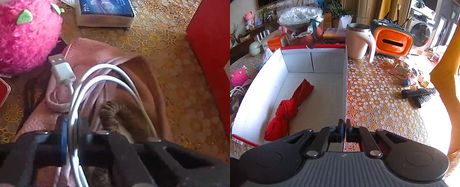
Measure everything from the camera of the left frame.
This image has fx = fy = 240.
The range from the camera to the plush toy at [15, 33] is 17.5 cm.
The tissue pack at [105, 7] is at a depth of 29.0 cm.
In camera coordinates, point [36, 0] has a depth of 18.9 cm.
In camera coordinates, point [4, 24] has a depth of 17.2 cm.
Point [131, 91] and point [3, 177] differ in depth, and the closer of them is point [3, 177].
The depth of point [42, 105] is 19.1 cm.
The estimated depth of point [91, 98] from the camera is 19.6 cm.
